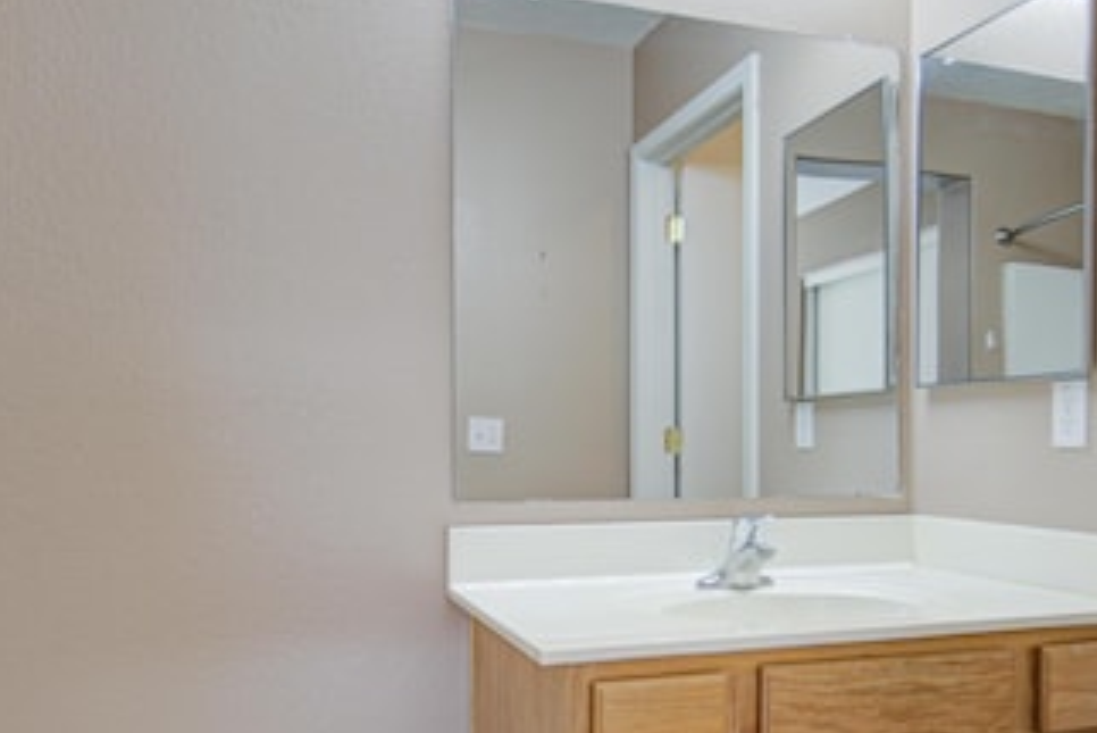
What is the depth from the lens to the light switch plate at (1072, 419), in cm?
166.7
